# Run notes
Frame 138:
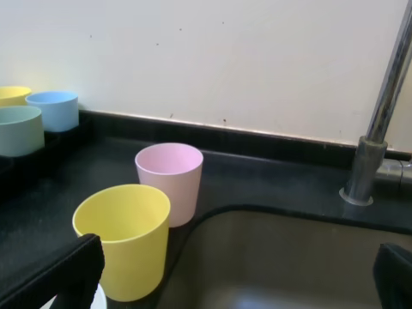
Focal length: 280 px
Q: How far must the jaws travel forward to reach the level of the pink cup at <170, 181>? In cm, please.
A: 17.5 centimetres
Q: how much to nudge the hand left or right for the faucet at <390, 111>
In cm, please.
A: right by 18.0 centimetres
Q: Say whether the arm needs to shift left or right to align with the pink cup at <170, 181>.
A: left
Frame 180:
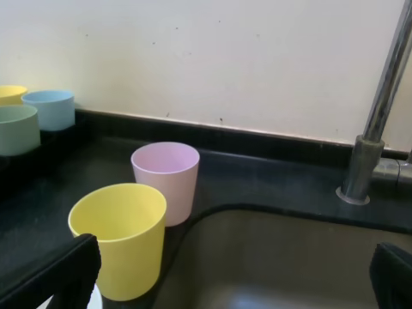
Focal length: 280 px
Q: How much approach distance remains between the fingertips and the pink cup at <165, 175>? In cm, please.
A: 17.3 centimetres
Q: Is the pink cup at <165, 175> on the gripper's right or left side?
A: left
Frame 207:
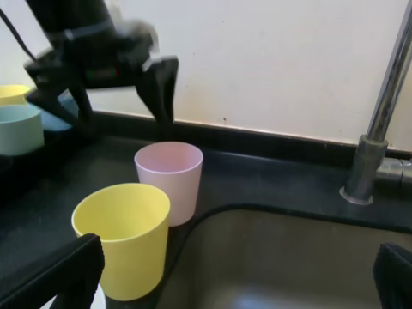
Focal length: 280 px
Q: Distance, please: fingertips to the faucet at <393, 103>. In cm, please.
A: 32.3 centimetres
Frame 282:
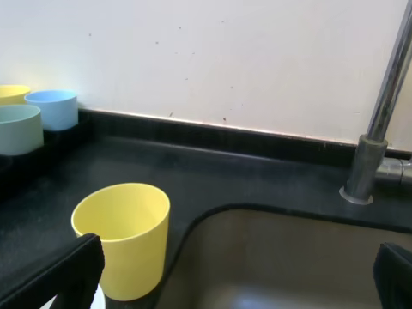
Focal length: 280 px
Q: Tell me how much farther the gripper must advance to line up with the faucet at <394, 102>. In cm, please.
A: 26.6 centimetres
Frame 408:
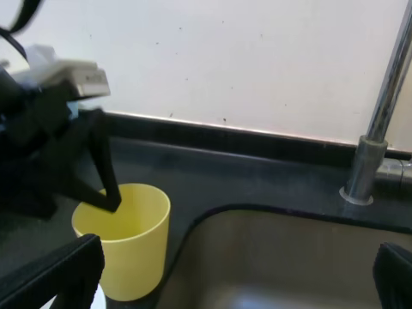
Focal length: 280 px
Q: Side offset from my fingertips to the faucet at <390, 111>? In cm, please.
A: right by 18.0 centimetres
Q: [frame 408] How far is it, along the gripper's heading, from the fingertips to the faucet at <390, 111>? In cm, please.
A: 26.5 centimetres
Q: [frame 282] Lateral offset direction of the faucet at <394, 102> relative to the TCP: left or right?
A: right
